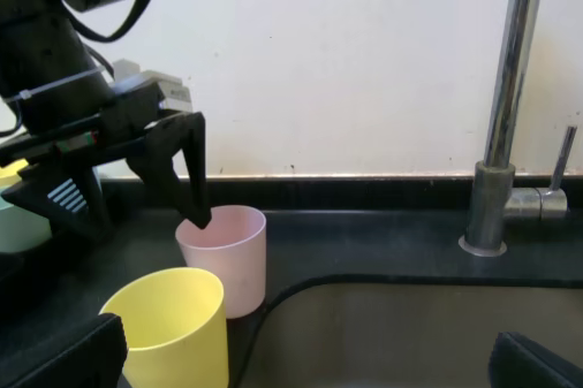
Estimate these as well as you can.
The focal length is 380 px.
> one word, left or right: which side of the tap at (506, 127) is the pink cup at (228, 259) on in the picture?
Left.
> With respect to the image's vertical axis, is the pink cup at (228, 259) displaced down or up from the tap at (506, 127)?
Down.
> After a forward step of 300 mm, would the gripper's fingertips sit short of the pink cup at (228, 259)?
No.
